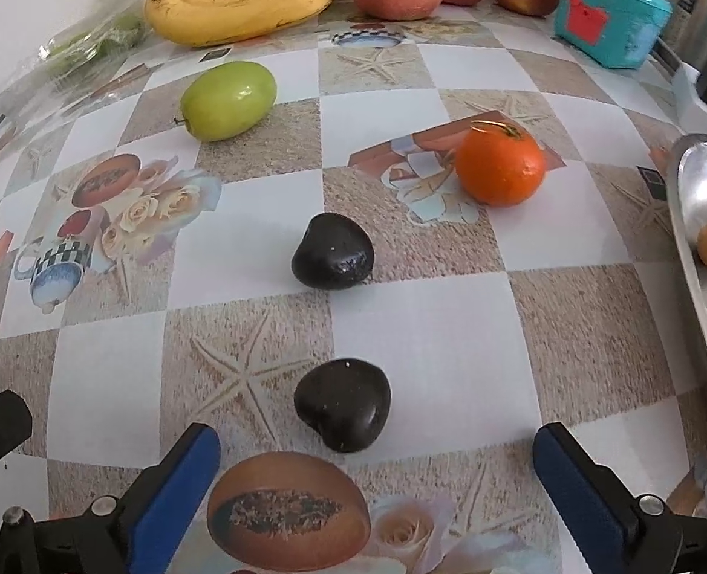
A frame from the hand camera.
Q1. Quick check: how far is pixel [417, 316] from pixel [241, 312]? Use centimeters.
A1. The distance of pixel [417, 316] from pixel [241, 312] is about 6.3 cm.

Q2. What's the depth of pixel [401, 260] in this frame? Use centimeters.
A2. In this image, the depth of pixel [401, 260] is roughly 13.7 cm.

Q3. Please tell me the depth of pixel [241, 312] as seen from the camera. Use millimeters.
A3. Pixel [241, 312] sits 132 mm from the camera.

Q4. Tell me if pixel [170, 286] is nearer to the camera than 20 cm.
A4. Yep.

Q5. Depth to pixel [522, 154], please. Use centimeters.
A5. The depth of pixel [522, 154] is 12.2 cm.

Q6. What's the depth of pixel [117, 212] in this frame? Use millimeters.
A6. The camera sees pixel [117, 212] at a depth of 163 mm.

